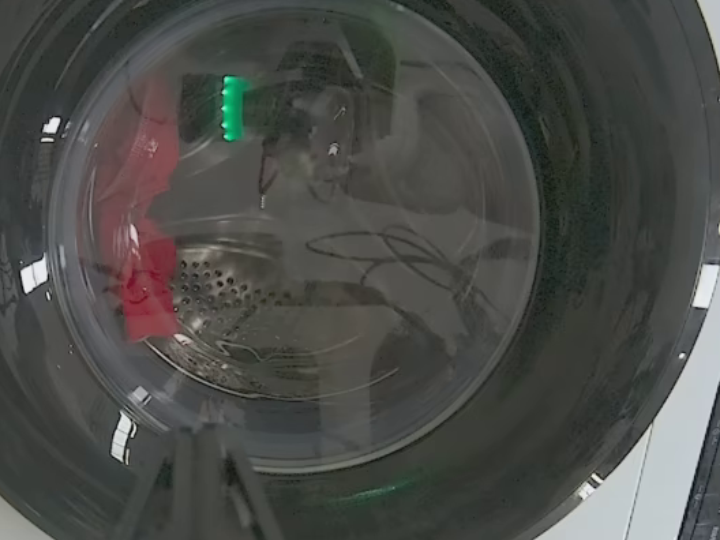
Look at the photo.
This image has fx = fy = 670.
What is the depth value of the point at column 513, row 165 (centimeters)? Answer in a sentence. Along the camera's viewing axis, the point at column 513, row 165 is 40.1 cm out.
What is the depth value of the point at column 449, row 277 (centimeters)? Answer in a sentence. Along the camera's viewing axis, the point at column 449, row 277 is 43.0 cm out.
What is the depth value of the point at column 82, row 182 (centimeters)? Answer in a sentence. Along the camera's viewing axis, the point at column 82, row 182 is 40.3 cm out.
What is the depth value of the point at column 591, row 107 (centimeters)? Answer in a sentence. Along the camera's viewing axis, the point at column 591, row 107 is 37.4 cm out.
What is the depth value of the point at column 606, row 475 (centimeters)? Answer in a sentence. Along the camera's viewing axis, the point at column 606, row 475 is 40.5 cm out.
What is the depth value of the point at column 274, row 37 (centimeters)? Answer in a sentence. Along the camera's viewing axis, the point at column 274, row 37 is 39.3 cm out.
